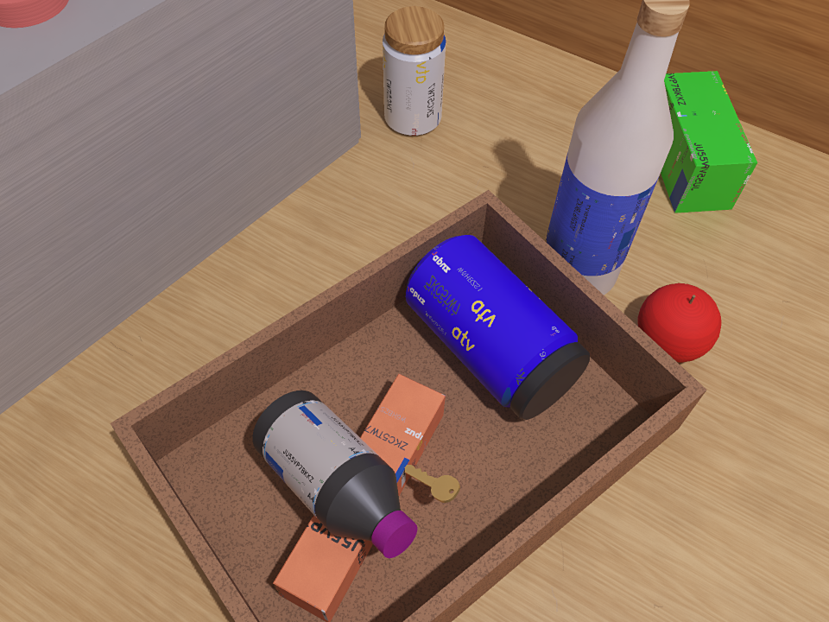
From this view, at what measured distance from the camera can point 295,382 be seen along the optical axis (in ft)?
2.27

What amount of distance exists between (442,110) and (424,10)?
127 mm

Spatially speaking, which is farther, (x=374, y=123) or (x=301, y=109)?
(x=374, y=123)

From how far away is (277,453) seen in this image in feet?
1.89

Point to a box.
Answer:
(705, 145)

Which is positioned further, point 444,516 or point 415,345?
point 415,345

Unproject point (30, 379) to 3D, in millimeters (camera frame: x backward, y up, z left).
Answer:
(-679, -59, 333)

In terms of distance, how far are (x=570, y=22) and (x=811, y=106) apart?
0.31 metres

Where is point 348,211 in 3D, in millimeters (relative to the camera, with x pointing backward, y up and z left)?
(-802, 102, 68)

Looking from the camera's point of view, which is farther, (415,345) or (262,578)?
(415,345)

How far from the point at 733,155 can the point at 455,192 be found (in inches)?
10.75

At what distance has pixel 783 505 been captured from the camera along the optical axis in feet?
2.11

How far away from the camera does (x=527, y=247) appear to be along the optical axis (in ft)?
2.29

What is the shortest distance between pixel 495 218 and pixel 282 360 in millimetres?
230

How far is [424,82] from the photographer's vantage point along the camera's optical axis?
0.79 meters

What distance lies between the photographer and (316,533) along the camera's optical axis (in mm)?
581

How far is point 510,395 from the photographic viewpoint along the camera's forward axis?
2.075 ft

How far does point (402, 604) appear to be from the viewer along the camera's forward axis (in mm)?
593

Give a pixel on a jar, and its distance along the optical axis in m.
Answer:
(414,70), 0.778 m
